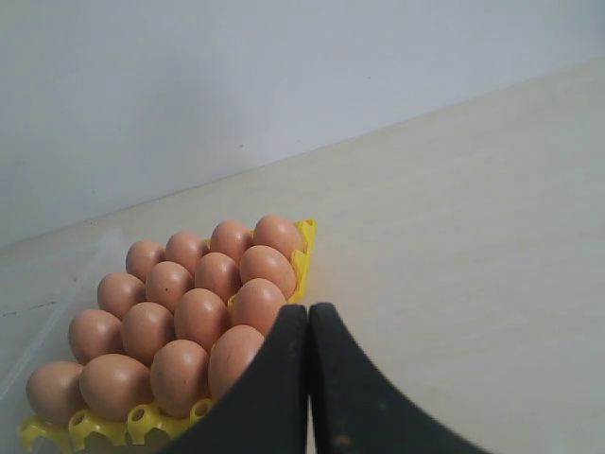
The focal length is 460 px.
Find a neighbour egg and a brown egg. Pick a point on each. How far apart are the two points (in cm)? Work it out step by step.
Neighbour egg: pixel (93, 336), depth ≈ 36.4 cm
Brown egg: pixel (53, 392), depth ≈ 33.1 cm
Difference in the image plane ≈ 3.4 cm
Depth difference = 36.4 - 33.1 = 3.3 cm
Distance = sqrt(difference in the image plane^2 + depth difference^2) = sqrt(3.4^2 + 3.3^2) = 4.7 cm
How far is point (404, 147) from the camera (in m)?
0.618
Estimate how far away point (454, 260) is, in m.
0.404
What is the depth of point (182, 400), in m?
0.304
